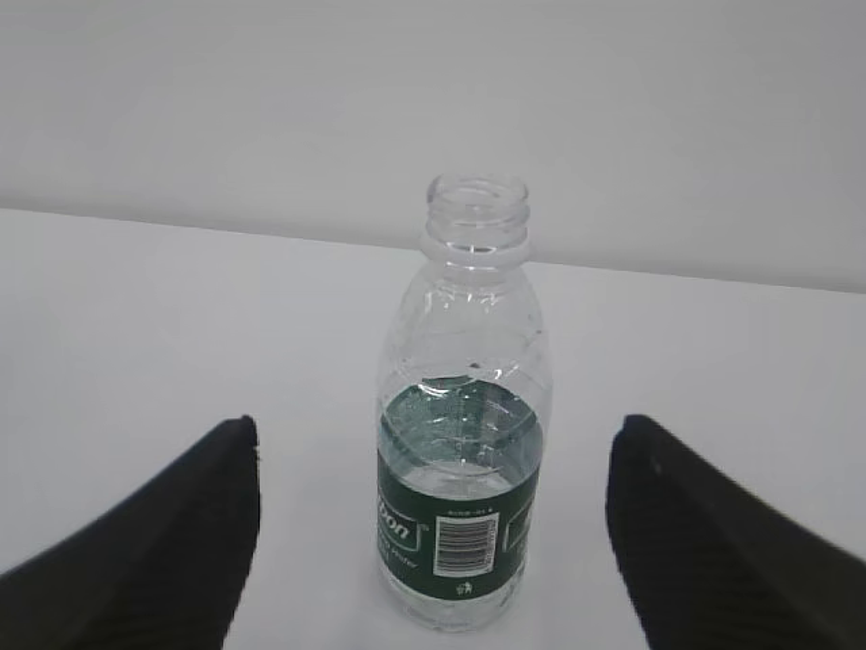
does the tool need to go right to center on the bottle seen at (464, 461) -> Yes
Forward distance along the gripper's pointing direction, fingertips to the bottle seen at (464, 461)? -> 7.0 cm
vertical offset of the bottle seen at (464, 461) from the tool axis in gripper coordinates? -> Down: 6.0 cm
